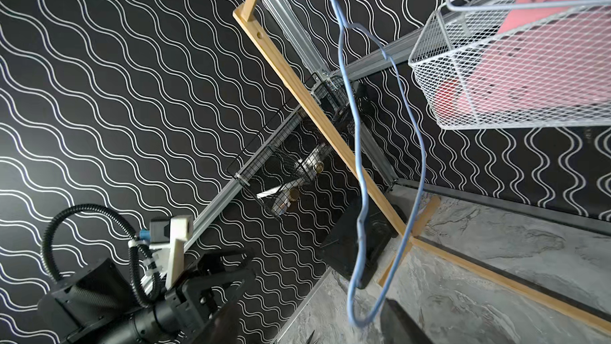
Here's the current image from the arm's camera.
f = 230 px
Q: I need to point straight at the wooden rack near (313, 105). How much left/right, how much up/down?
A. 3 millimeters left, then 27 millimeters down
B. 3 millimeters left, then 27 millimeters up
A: B
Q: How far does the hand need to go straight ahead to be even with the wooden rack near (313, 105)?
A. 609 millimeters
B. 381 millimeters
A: B
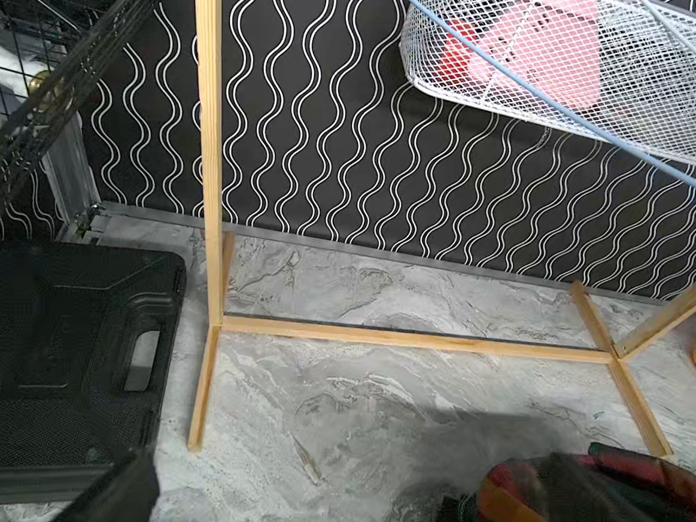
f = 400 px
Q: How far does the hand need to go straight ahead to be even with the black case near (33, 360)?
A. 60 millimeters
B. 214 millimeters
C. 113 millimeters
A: B
